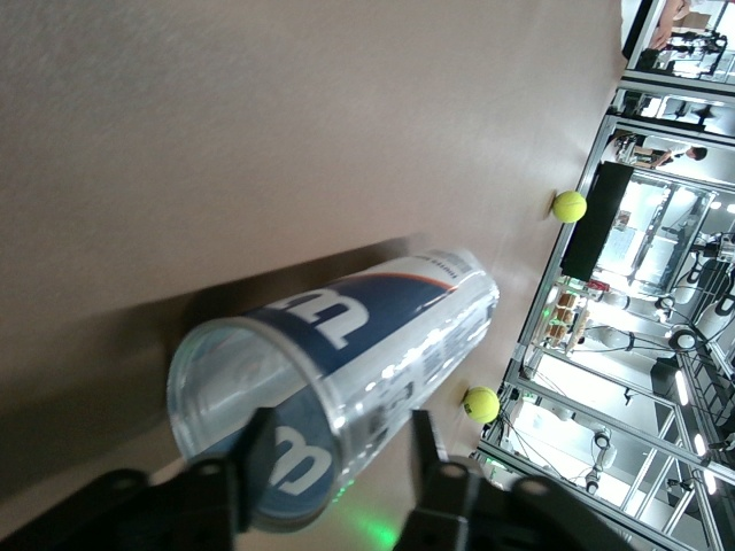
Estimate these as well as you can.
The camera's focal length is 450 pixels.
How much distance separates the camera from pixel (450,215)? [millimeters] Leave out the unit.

379

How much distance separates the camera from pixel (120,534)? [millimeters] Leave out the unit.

102

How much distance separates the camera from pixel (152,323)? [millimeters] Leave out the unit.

146

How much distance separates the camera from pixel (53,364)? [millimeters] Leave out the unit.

121

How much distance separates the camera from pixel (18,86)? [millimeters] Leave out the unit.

93

